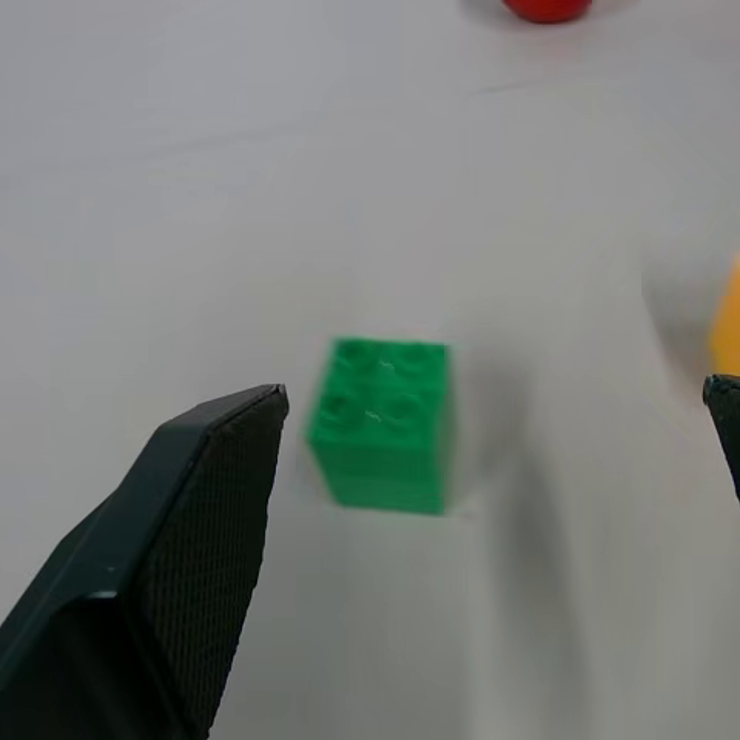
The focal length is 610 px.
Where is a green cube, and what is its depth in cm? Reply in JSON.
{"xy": [381, 423], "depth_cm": 14.4}
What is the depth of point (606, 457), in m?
0.169
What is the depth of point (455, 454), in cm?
17.4
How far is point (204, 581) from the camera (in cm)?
6.7
